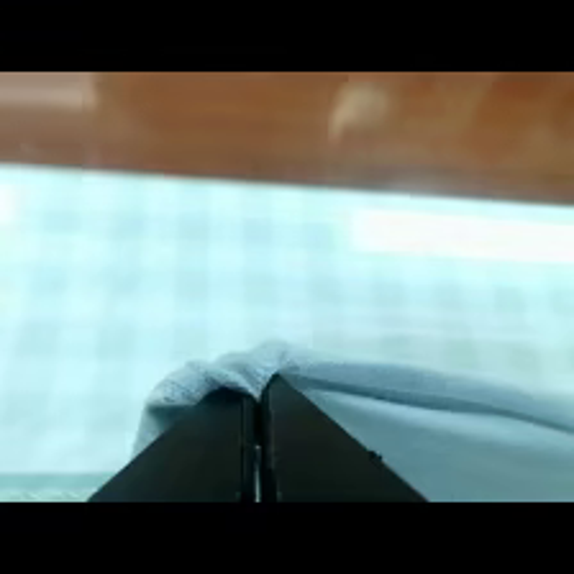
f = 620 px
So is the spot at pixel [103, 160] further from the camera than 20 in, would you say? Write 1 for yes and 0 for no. 1
